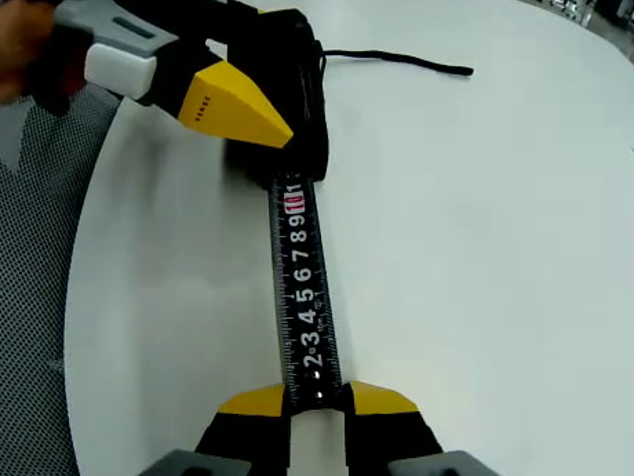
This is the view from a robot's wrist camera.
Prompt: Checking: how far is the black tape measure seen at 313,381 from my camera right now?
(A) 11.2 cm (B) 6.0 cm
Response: (A)

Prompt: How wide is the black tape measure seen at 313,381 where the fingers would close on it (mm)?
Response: 23 mm

